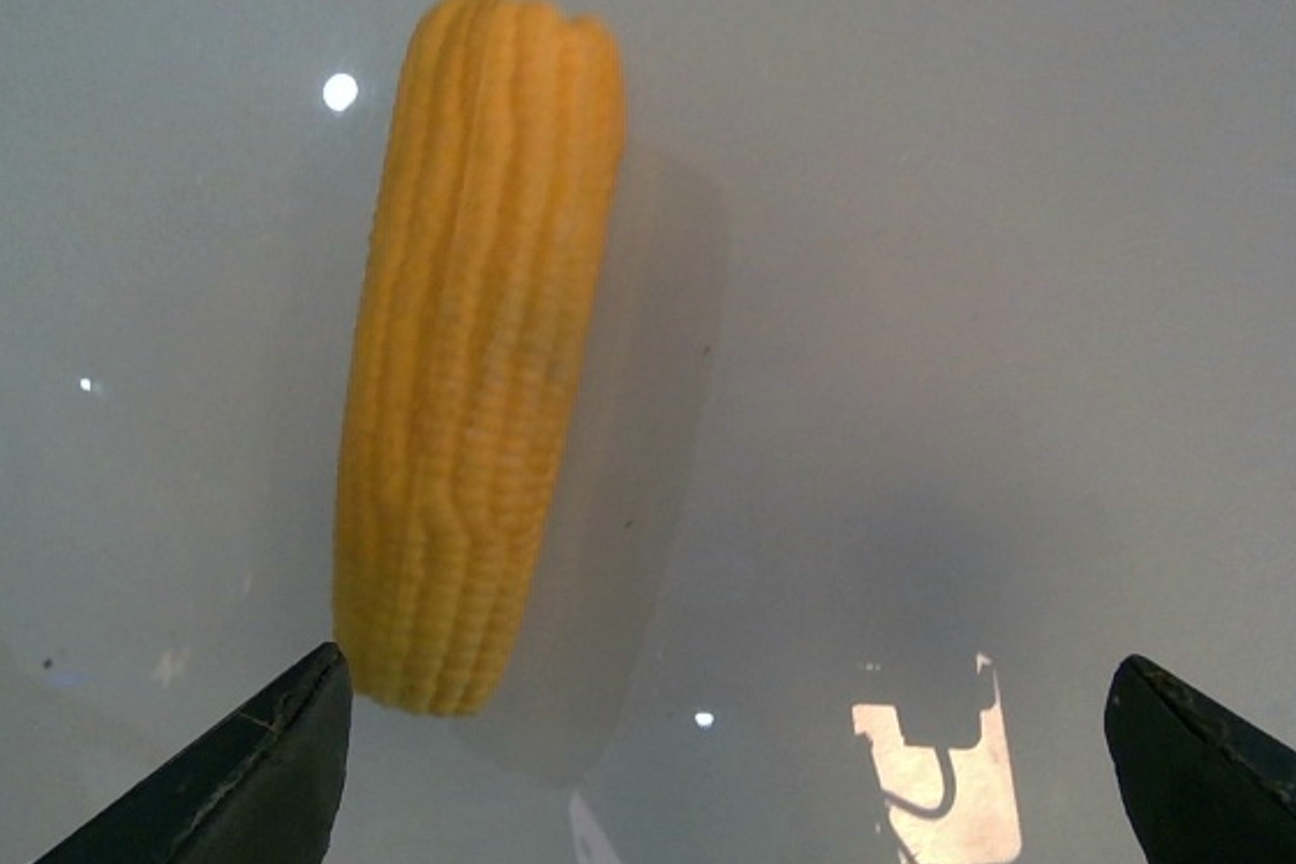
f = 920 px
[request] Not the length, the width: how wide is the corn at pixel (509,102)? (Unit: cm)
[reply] 4.6 cm
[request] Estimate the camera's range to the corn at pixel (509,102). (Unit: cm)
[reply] 18.1 cm
